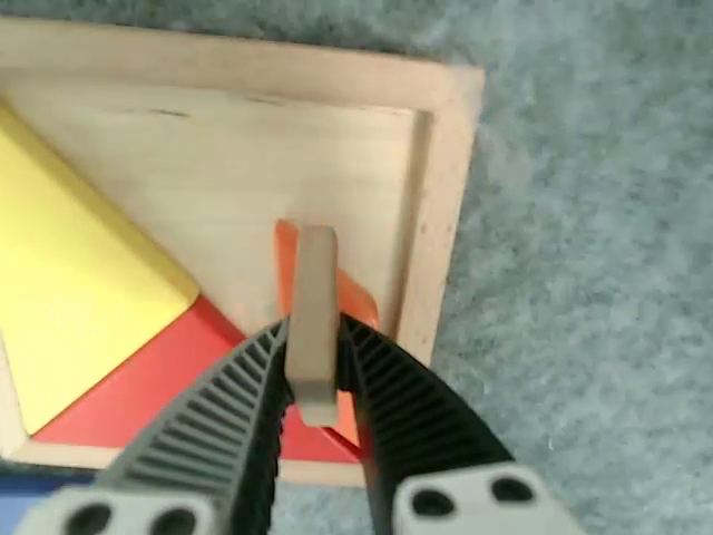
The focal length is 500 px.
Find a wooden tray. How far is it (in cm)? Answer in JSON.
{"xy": [214, 138], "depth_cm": 11.6}
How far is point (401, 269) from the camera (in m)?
0.13
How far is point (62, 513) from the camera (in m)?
0.07
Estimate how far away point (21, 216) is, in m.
0.12
